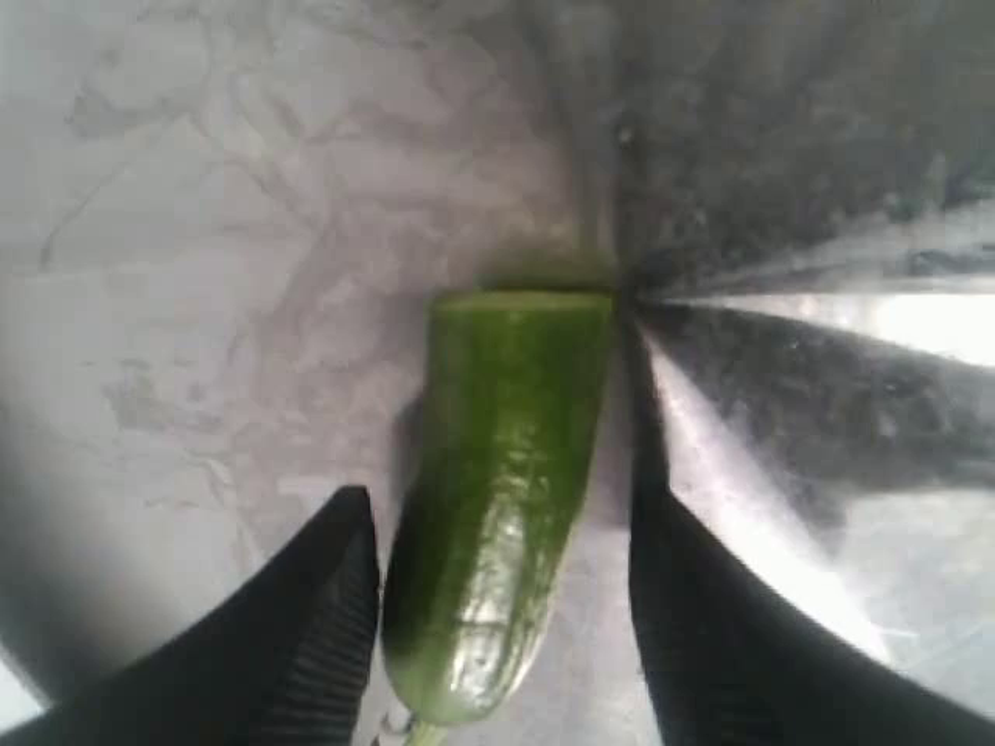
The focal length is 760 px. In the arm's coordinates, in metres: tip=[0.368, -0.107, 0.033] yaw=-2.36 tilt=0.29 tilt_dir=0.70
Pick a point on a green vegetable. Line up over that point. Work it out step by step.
Green vegetable: pixel (498, 468)
Going straight down, the gripper lands at: (505, 542)
Offset right in the image ≈ 0.003 m
Offset up in the image ≈ 0.021 m
Image right, in the arm's axes = (cos(yaw), sin(yaw)) = (cos(-2.36), sin(-2.36)) = (-0.710, -0.704)
Image up, in the arm's axes = (-sin(yaw), cos(yaw)) = (0.704, -0.710)
Move = offset right × image right + offset up × image up = 0.003 × (-0.710, -0.704) + 0.021 × (0.704, -0.710) = (0.013, -0.017) m
Target = tip + move = (0.368, -0.107) + (0.013, -0.017) = (0.381, -0.124) m
Length of the move = √(0.013² + (-0.017)²) = 0.021 m
Lined up before moving (within 0.02 m)? 0.021 ≥ 0.02, so no
